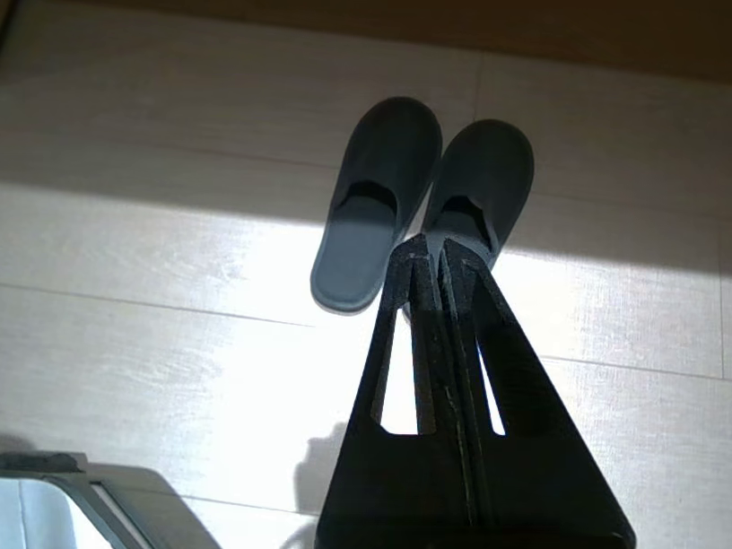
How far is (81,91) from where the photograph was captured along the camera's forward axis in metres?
0.742

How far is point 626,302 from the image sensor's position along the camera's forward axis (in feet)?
2.147

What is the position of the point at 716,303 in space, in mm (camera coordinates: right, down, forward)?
(407, 34, 652)

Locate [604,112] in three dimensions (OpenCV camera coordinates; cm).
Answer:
(30.2, -20.6, 72.1)

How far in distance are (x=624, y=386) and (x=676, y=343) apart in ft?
0.266

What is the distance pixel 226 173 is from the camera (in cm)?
70.9

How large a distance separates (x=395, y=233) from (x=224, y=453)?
301 mm

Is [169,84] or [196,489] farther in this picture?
[169,84]

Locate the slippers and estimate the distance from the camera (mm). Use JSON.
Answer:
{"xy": [387, 158], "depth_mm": 642}

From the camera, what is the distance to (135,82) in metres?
0.745

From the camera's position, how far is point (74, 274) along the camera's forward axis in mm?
679

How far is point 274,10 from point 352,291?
40.2cm

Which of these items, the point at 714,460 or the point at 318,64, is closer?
the point at 714,460

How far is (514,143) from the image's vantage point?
0.676 meters

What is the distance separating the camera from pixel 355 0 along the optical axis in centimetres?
77.2

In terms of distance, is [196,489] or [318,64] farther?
[318,64]

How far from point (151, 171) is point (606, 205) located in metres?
0.553

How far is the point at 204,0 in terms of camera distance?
0.776m
